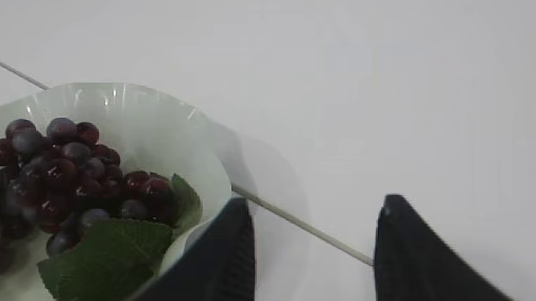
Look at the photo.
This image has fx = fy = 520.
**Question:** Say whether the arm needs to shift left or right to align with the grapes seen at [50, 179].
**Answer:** Relative to the gripper, the grapes seen at [50, 179] is on the left.

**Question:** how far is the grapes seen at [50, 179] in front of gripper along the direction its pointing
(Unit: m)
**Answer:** The approach depth from the fingertips to the grapes seen at [50, 179] is about 0.166 metres.

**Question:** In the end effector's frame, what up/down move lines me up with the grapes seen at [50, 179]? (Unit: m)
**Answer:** The gripper's vertical error to the grapes seen at [50, 179], expressed in its own frame, is 0.096 metres down.

